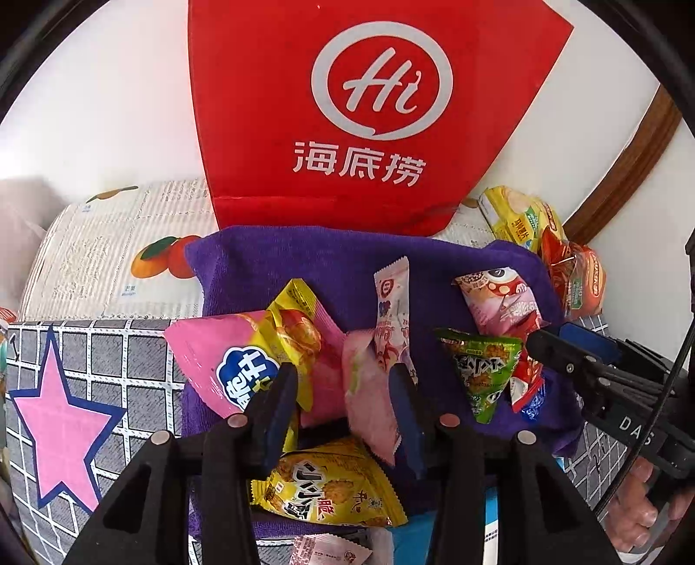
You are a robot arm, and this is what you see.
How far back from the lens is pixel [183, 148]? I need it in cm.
22 centimetres, roughly.
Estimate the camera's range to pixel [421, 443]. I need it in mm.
It's roughly 70 millimetres from the lens.
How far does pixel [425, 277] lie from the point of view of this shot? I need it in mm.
That's 234 millimetres.
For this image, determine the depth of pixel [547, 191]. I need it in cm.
Somewhere near 36 centimetres.
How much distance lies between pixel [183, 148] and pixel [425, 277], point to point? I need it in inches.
The distance is about 12 inches.
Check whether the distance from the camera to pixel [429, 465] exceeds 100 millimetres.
no
